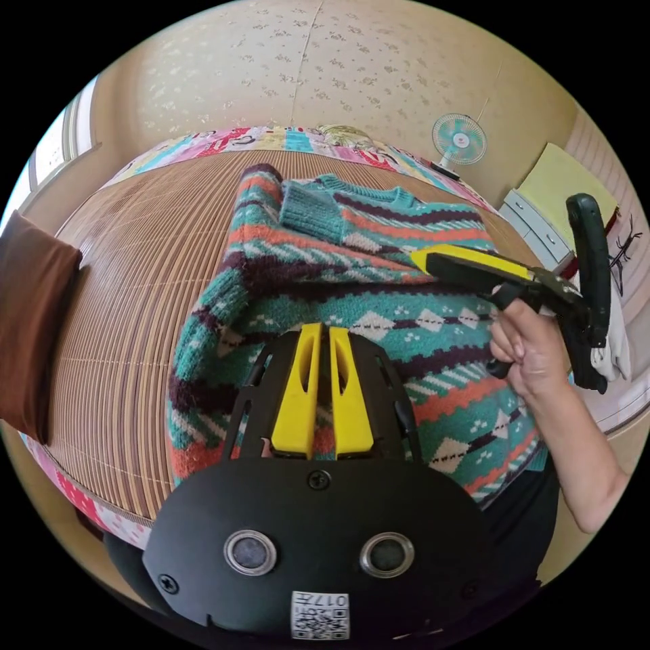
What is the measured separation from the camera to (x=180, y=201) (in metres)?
0.316

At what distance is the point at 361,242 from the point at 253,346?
0.676ft

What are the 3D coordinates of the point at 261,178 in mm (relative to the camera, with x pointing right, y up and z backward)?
(-120, 276, -263)

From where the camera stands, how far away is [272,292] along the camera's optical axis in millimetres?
202

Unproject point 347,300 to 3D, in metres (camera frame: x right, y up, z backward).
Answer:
(0.024, 0.040, -0.238)

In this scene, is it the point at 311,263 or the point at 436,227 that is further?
the point at 436,227

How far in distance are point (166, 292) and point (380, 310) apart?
0.302 m

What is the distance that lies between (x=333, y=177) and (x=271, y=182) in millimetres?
229

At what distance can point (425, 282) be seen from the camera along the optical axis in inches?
11.36

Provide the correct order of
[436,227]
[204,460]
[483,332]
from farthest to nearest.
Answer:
[436,227] > [483,332] > [204,460]

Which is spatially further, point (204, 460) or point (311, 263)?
point (311, 263)

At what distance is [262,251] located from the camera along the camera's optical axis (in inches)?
7.73

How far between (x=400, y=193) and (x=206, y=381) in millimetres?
644

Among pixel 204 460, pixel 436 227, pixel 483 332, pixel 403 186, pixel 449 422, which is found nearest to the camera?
pixel 204 460

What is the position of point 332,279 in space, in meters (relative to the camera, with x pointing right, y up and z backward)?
(0.005, 0.064, -0.225)

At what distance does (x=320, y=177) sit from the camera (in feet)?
1.291

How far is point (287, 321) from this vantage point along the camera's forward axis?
0.657ft

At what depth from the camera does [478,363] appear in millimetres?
231

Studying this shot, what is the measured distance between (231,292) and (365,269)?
162mm

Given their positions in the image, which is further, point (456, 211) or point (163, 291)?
point (456, 211)

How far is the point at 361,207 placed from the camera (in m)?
0.332

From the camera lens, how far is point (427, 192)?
0.640 m

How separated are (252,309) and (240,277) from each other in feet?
0.120
